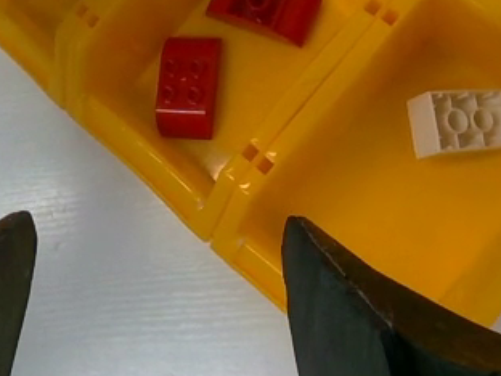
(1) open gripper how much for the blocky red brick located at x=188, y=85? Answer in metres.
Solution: The true width of the blocky red brick located at x=188, y=85 is 0.036 metres.
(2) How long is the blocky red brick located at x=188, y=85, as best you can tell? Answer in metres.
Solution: In the real world, the longest dimension of the blocky red brick located at x=188, y=85 is about 0.061 metres.
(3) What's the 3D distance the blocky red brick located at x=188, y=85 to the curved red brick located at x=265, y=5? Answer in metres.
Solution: The segment joining the blocky red brick located at x=188, y=85 and the curved red brick located at x=265, y=5 has a length of 0.064 metres.
